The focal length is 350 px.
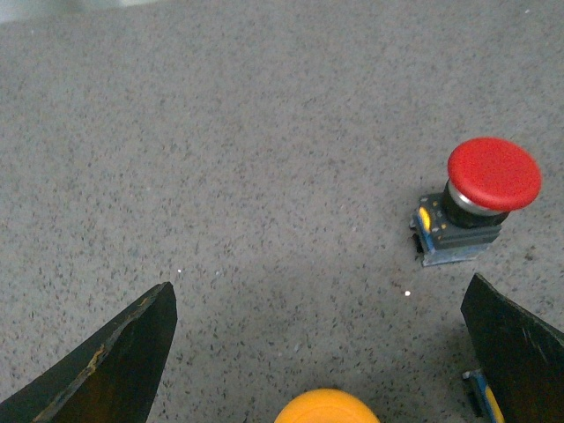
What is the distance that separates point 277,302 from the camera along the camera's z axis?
203mm

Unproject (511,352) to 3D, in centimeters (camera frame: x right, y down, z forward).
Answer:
(5.4, 3.2, 8.2)

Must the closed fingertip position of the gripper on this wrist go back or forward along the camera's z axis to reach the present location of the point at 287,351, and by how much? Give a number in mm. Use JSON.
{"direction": "forward", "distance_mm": 87}

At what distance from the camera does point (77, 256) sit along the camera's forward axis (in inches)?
8.94

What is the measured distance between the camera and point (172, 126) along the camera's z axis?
28.3 centimetres

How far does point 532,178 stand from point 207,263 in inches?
6.86

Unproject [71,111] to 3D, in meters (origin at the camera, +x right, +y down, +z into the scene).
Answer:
(-0.181, -0.091, 0.301)

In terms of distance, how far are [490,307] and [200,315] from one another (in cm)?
15.5

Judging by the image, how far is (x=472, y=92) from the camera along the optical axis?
280 millimetres

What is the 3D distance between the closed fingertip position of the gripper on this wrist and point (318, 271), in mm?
111

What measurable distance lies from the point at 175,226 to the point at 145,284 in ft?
0.136

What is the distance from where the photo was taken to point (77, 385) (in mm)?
63

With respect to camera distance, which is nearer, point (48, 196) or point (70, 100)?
point (48, 196)

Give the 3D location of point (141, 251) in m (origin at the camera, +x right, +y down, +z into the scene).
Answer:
(-0.090, 0.022, 0.225)

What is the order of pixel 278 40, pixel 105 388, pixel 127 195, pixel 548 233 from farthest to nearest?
pixel 278 40
pixel 127 195
pixel 548 233
pixel 105 388

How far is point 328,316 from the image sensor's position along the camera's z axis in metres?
0.197

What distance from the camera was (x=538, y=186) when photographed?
0.484 feet

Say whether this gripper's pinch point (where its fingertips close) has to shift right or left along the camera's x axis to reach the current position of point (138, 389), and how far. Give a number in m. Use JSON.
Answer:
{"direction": "left", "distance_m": 0.042}

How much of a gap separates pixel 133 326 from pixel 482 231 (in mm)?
167

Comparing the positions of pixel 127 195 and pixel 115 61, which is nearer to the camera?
pixel 127 195

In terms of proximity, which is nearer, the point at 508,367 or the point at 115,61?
the point at 508,367

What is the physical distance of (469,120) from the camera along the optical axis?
0.867 ft

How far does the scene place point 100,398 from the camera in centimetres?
6.6

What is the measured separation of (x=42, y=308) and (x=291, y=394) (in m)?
0.156

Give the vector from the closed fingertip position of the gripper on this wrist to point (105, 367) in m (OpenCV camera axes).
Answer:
(-0.043, 0.008, -0.034)

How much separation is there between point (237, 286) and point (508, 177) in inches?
5.88

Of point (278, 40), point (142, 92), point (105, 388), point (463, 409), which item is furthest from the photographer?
point (278, 40)
